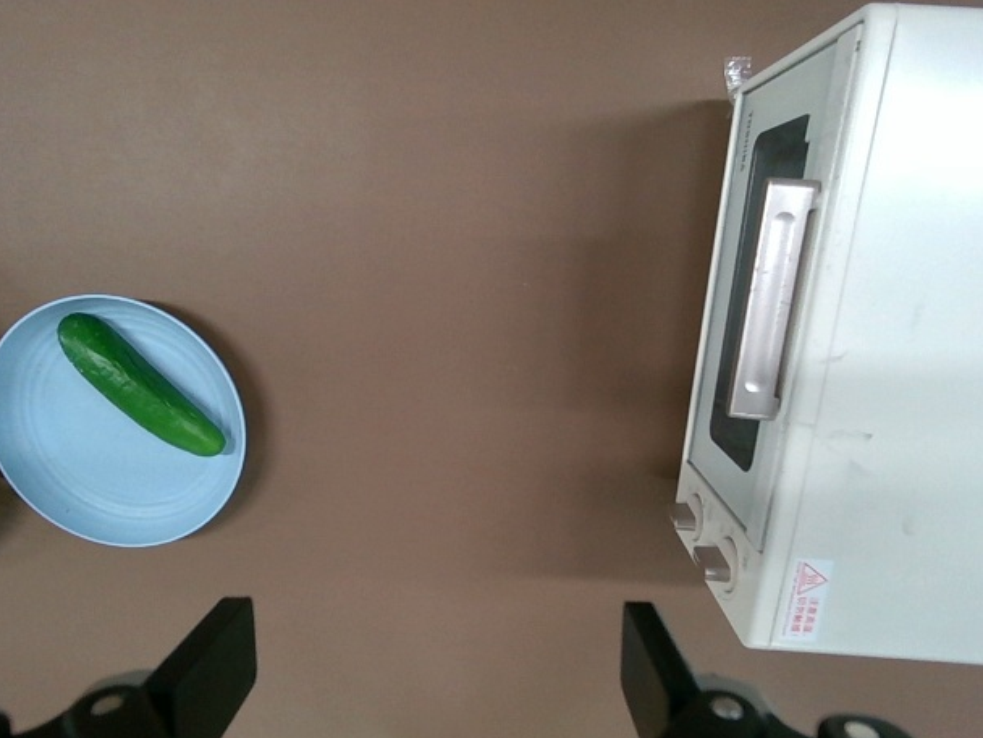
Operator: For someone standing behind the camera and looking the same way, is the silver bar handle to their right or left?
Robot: right
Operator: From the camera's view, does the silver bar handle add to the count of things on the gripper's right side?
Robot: yes
